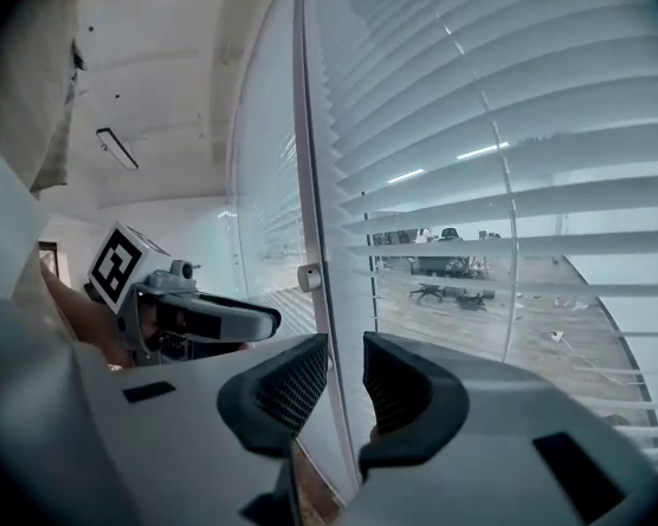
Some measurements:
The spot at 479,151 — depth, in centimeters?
Around 7.2cm.
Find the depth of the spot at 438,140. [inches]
Around 3.6in.
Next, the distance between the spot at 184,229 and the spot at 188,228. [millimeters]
Around 100mm.
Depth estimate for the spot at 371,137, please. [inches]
Around 5.3in.
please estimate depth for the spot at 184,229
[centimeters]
Around 311.8cm.
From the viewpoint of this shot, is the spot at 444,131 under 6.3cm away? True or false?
False.
